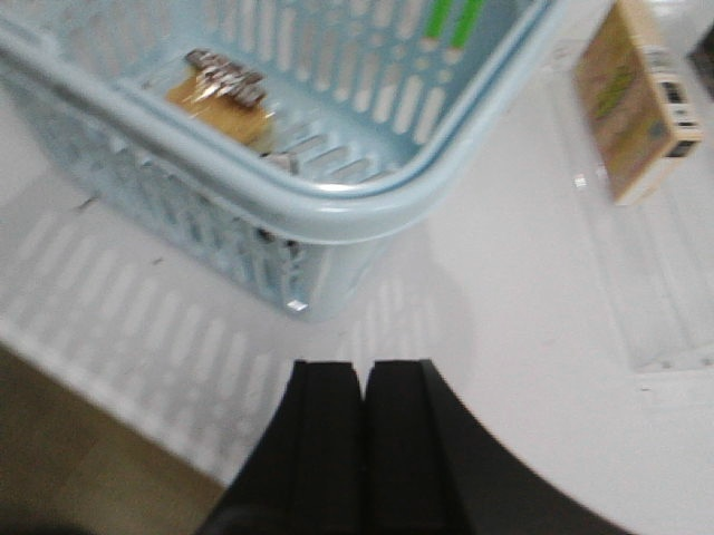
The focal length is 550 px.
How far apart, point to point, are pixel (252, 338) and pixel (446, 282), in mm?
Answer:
149 mm
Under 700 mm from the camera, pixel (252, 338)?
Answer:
yes
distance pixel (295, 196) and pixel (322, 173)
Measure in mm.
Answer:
236 mm
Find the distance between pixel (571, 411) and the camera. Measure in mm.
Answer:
374 mm
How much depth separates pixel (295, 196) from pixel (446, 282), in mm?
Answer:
204 mm
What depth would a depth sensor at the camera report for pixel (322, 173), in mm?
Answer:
441 mm
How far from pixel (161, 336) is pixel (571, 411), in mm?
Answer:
282 mm
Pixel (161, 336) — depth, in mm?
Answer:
371 mm
